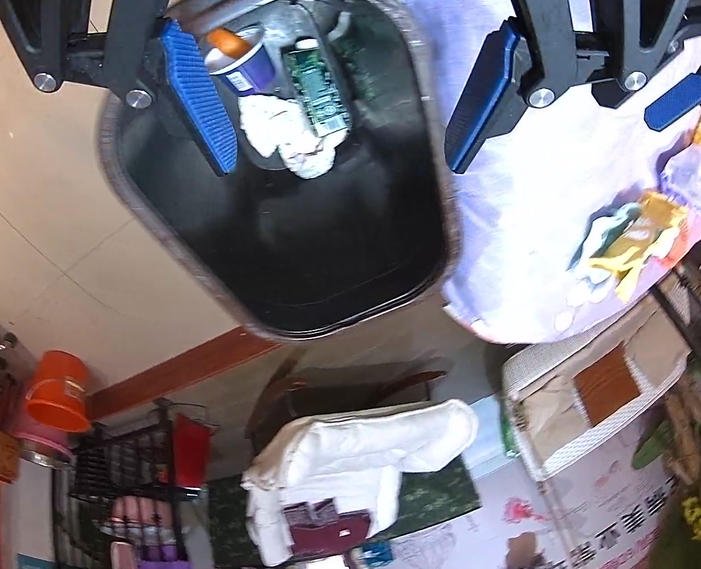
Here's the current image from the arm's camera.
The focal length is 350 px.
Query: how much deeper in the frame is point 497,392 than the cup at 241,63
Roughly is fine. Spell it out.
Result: Eighty-one inches
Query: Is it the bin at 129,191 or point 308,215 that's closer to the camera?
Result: The bin at 129,191
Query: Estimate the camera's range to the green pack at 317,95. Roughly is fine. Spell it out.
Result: Fifteen inches
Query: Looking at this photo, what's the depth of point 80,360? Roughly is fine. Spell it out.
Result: Forty-five inches
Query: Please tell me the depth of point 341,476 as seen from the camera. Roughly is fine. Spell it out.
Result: Fifty-eight inches
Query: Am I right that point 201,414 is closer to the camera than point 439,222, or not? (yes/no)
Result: No
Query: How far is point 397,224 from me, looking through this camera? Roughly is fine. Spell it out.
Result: Fifteen inches
